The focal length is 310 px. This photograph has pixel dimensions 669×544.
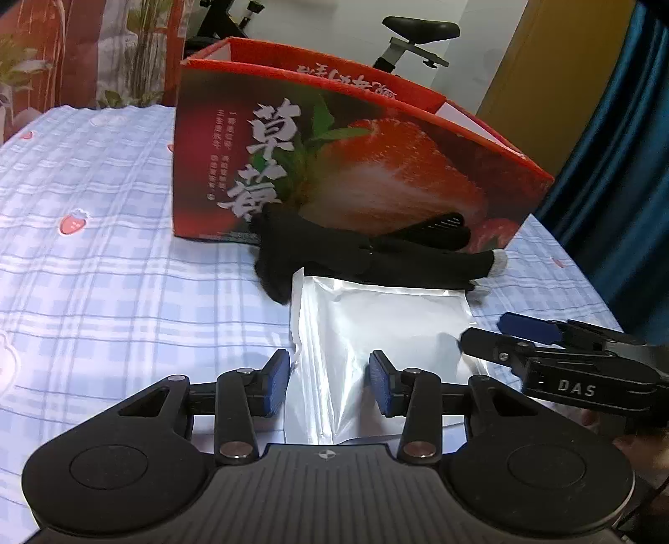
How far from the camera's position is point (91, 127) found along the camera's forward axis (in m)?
0.300

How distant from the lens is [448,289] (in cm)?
23.8

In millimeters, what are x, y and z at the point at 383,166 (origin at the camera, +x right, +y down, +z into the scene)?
(37, -78, 195)

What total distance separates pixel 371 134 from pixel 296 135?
0.046 m

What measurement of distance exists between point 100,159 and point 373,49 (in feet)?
3.856

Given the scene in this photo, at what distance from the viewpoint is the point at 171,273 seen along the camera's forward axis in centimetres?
18.9

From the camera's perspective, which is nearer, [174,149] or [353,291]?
[174,149]

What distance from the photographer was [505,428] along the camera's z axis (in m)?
0.061

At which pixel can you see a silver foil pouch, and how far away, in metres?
[376,327], 0.188 metres

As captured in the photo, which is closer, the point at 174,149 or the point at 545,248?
the point at 174,149

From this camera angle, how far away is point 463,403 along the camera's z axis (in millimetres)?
91

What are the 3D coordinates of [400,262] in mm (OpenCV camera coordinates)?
(52, -15, 219)

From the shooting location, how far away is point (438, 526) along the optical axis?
3.8 centimetres

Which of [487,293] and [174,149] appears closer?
[174,149]

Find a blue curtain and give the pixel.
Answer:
[618, 146]

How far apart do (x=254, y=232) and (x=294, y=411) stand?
0.430ft

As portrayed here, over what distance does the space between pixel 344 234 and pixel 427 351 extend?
0.094 m

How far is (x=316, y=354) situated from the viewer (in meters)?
0.166

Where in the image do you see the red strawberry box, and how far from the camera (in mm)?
(376,167), 195 mm

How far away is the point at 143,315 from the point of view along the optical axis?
0.162 meters
